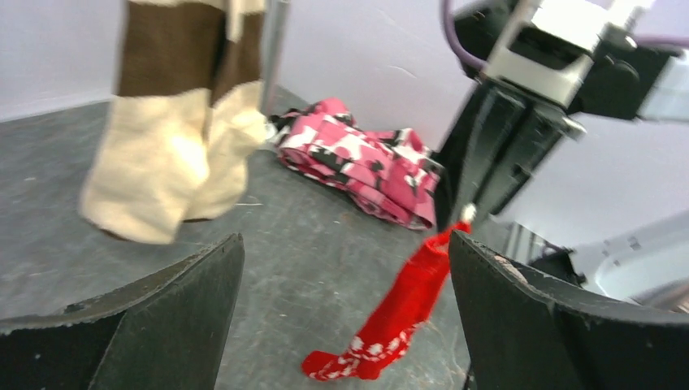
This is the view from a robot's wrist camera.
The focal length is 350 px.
**Can you estimate how far pixel <28, 301> is from pixel <497, 75>, in inches?**
Around 18.2 inches, point to point.

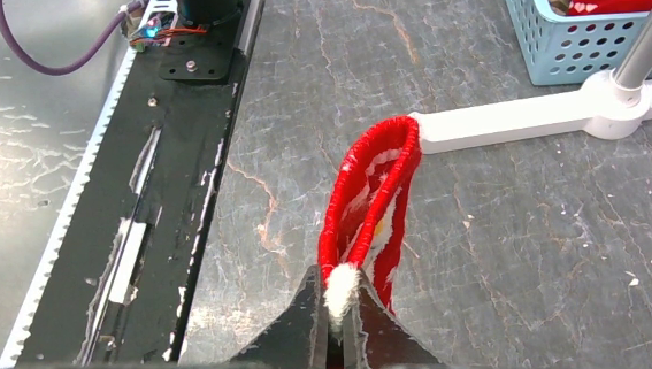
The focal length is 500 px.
**Can you estimate how far pixel <237, 23> is from pixel <146, 236>, in inches?**
Around 9.7 inches, point to point.

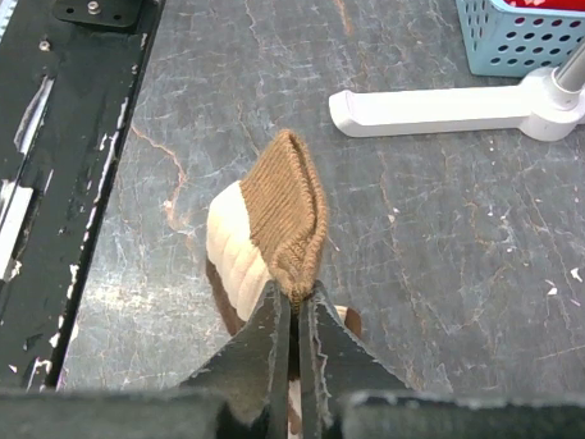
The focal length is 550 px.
**Can you estimate how far pixel <103, 49> is from pixel <554, 105>, in inches?**
Around 14.6 inches, point to point.

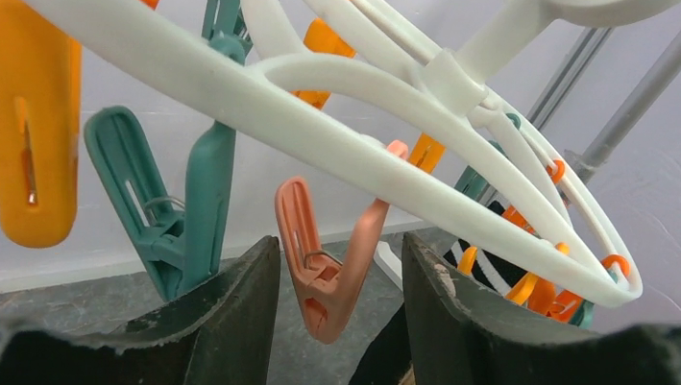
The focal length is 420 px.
**Can you estimate how far pixel <188, 370> is from pixel <153, 301>, in inches?**
Around 21.8 inches, point to point.

